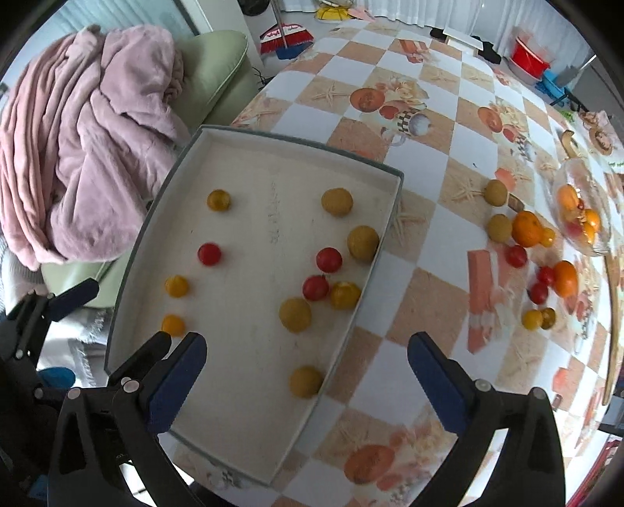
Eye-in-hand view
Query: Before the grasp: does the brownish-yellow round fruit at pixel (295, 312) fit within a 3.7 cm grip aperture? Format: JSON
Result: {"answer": true}
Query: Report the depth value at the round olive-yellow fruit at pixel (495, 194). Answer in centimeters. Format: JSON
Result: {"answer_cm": 17.0}
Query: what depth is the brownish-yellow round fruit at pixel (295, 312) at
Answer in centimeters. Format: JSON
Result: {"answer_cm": 17.2}
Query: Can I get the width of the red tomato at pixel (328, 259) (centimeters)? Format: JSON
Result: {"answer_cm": 2.0}
